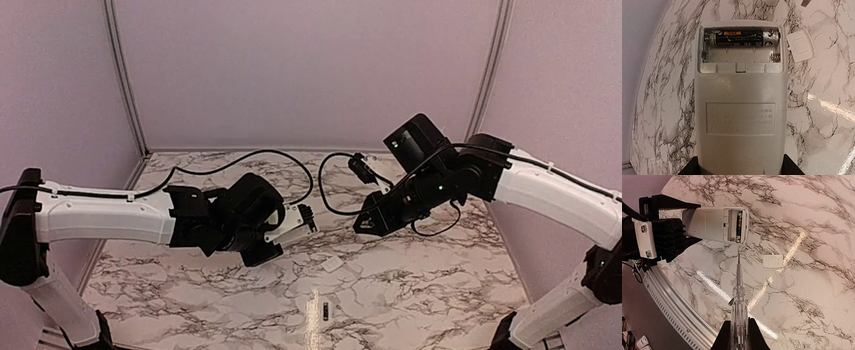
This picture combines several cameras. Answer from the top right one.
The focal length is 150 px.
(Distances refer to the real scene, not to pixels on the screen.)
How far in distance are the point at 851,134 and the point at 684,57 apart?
362 mm

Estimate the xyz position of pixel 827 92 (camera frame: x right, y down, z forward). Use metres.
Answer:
(0.123, 0.007, 0.177)

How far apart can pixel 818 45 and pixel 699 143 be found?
20.2 centimetres

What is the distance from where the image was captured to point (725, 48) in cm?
8.7

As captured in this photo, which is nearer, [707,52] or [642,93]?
[707,52]

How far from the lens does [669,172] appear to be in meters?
0.32

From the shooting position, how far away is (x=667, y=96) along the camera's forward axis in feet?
1.14

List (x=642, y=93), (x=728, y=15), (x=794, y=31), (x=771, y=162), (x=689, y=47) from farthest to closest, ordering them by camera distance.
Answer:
(x=642, y=93) → (x=689, y=47) → (x=728, y=15) → (x=794, y=31) → (x=771, y=162)

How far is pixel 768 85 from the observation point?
7.9 cm

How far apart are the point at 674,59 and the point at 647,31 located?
0.22 meters

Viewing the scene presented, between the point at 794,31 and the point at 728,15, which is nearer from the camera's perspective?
the point at 794,31

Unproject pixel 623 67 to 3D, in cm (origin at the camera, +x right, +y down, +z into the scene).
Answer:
(-40.5, -7.0, 40.3)

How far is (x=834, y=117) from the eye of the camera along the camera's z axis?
0.549ft

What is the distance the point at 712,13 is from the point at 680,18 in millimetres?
127

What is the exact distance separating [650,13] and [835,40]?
1.791 ft

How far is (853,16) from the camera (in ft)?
0.53

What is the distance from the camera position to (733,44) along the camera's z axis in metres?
0.09

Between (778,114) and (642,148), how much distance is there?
1.739ft

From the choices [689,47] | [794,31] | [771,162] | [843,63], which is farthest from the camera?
[689,47]

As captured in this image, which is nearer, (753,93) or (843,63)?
(753,93)

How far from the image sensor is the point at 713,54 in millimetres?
87

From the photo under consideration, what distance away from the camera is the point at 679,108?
1.042ft

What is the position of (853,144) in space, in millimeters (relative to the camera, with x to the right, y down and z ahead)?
(158, 78, 147)
